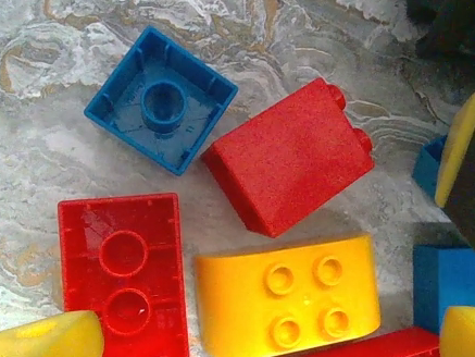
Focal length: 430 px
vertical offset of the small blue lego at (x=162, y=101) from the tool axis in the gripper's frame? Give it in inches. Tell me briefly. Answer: 1.4 inches up in the wrist view.
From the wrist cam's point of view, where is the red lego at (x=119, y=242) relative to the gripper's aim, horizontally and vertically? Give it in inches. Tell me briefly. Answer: Go 1.7 inches left and 0.1 inches up.
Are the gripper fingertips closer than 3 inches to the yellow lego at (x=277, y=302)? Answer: yes
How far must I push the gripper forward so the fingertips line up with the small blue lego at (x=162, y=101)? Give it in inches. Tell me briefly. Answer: Looks like 2.3 inches.
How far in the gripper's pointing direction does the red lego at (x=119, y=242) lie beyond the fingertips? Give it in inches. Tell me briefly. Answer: 1.2 inches or so.
